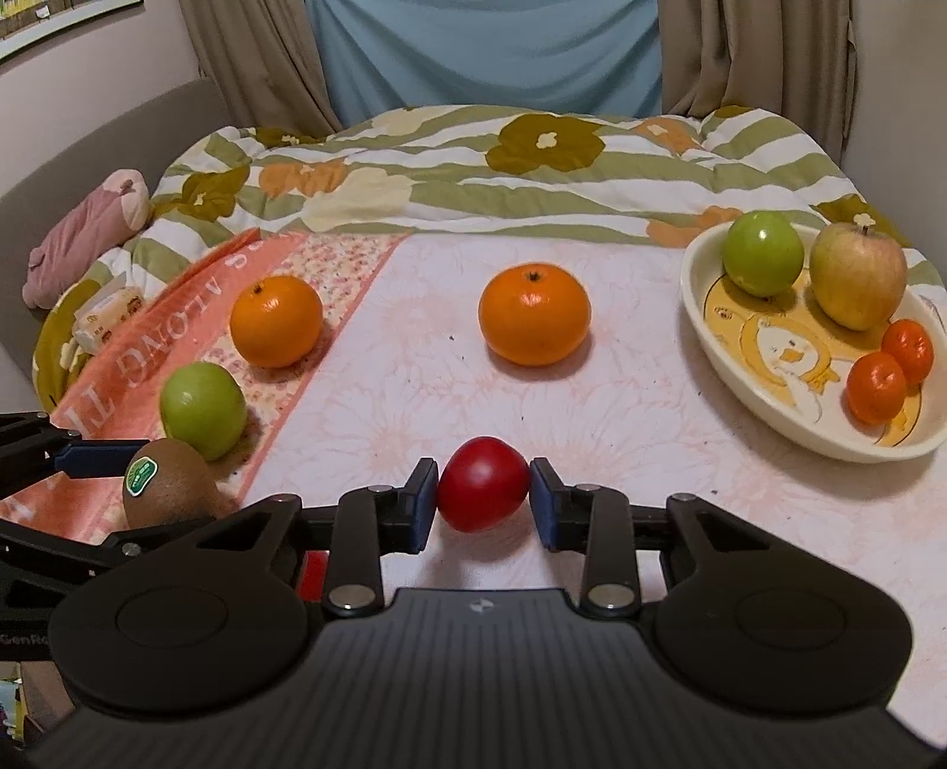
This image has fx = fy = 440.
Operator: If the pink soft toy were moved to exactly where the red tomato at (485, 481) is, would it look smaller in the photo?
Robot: no
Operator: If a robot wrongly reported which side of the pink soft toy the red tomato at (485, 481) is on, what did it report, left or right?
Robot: left
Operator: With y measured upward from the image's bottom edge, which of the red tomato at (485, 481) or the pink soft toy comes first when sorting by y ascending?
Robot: the red tomato
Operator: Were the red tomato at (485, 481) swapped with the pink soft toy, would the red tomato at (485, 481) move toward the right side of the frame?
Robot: no
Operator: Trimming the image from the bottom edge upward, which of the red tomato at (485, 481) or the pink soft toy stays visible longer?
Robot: the pink soft toy
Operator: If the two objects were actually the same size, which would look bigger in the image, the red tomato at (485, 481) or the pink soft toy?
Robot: the red tomato
